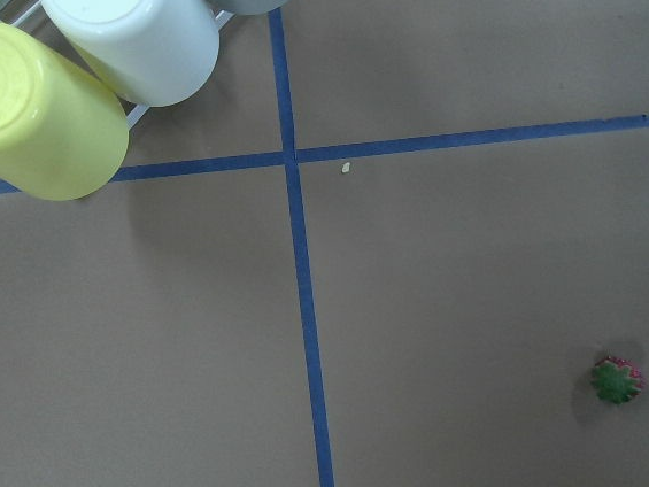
dist the surface at (331, 352) to the surface at (111, 324)? Tell me briefly.
roughly 0.155 m
Depth estimate for the surface at (331, 352), please. Tell me briefly.
Maybe 0.378 m.
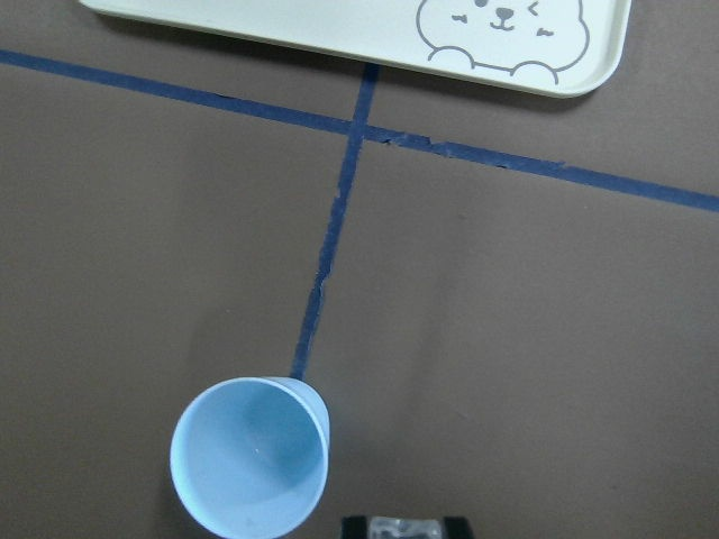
dist the surface at (642, 93) to the surface at (336, 398)? Tell me briefly.
roughly 0.277 m
Depth estimate for the surface at (155, 247), please. Tell me briefly.
Maybe 0.351 m.
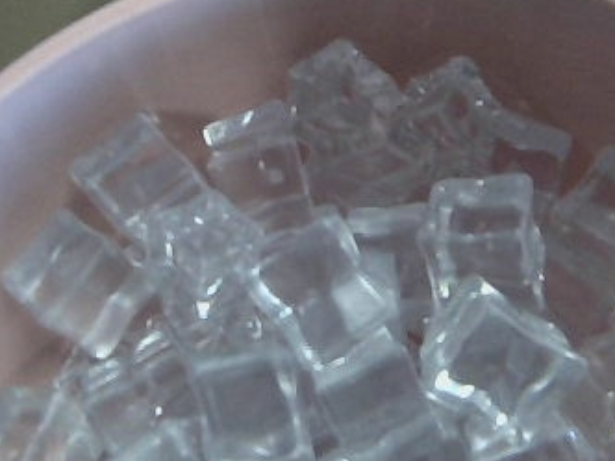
dist the surface at (54, 174) to the surface at (76, 12)? Tell me briefly.
roughly 0.070 m
Depth estimate for the surface at (76, 12), please. Tell me briefly.
Maybe 0.232 m.
